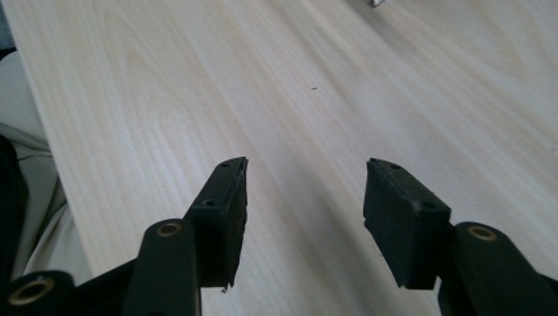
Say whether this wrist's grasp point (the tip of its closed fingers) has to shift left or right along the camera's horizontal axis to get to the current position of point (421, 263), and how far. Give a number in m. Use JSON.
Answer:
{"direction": "right", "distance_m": 0.025}

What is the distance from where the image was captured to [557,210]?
121 millimetres

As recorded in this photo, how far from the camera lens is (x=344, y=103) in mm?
150

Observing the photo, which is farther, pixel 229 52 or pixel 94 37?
pixel 94 37

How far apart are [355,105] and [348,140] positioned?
19mm

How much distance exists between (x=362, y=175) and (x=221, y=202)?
0.086m

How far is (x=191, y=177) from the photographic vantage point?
153 millimetres

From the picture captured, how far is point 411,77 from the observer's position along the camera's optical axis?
14.7cm

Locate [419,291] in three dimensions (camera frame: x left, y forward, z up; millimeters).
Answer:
(-58, 117, -55)

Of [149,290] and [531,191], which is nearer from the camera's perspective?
[149,290]

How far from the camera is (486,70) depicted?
0.141m

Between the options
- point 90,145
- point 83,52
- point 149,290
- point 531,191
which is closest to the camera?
point 149,290

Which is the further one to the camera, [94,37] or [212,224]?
[94,37]

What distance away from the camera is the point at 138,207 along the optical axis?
154mm

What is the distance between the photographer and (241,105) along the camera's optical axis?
0.159 m

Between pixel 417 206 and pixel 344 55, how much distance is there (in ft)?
0.369

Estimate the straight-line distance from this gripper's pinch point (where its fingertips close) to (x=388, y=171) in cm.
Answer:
3.7

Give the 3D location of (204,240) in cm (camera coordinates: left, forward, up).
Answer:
(1.8, 7.1, -2.0)

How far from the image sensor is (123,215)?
154 millimetres

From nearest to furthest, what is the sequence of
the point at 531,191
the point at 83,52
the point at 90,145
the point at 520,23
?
1. the point at 531,191
2. the point at 520,23
3. the point at 90,145
4. the point at 83,52

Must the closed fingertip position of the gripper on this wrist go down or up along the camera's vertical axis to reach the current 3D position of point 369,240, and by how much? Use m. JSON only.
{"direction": "down", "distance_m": 0.031}

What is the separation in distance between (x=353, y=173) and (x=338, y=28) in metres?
0.084

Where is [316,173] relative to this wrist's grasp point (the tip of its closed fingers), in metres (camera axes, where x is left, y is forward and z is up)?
(-0.010, 0.030, -0.001)

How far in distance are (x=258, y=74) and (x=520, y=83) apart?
5.17 inches

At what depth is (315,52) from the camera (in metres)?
0.161

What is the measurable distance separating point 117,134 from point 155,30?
0.073 m

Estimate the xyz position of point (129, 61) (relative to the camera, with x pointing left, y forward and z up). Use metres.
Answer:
(0.095, 0.181, 0.061)
